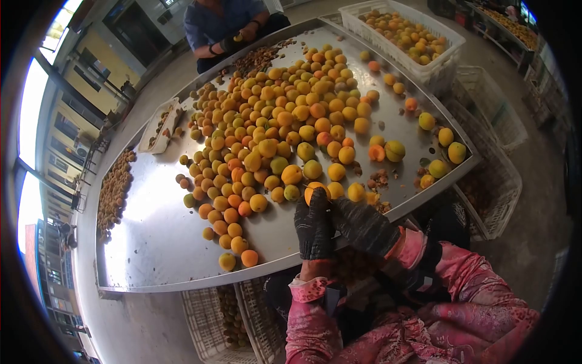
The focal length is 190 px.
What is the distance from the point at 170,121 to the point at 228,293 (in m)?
0.896

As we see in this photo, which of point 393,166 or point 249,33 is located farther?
point 249,33

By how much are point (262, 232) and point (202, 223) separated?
0.703 feet

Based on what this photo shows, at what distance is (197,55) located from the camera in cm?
77.6

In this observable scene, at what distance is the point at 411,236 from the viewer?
0.247 metres

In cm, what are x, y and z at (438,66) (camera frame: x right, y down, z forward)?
(46.3, -34.4, 38.8)

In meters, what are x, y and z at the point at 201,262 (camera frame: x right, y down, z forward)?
(-0.285, 0.273, 0.469)

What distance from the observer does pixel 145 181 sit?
0.723 m

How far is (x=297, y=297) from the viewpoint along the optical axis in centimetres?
27.3

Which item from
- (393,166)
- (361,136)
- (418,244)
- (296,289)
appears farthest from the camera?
(361,136)

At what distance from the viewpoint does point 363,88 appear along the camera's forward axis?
1.751 ft

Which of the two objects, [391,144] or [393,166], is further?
[393,166]

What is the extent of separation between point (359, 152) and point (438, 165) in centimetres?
22.8

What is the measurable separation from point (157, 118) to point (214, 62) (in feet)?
1.482

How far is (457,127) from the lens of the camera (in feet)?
1.117

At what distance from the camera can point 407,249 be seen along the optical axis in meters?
0.234

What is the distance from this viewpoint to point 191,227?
533 millimetres

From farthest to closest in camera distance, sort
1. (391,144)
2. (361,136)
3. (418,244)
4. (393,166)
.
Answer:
(361,136)
(393,166)
(391,144)
(418,244)

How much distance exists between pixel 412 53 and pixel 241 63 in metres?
0.771

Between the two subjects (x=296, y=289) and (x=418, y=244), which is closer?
(x=418, y=244)

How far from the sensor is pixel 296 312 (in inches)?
10.76

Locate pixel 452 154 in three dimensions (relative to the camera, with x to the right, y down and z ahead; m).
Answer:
(0.391, -0.046, 0.338)

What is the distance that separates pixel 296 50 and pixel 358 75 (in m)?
0.358
